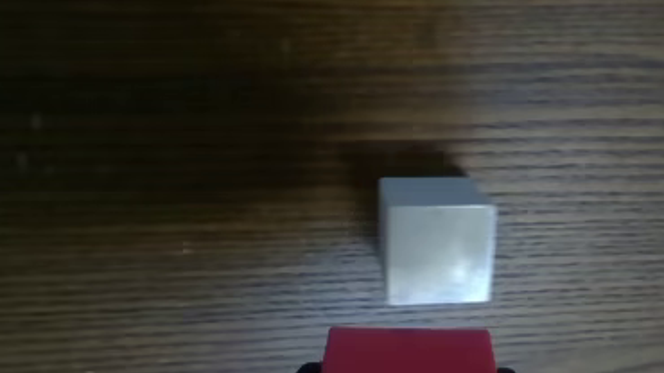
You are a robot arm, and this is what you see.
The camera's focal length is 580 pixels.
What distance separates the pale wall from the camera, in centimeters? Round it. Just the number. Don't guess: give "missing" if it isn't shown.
missing
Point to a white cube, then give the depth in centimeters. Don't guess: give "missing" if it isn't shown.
(435,242), 14 cm
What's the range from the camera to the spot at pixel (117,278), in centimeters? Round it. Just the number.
17
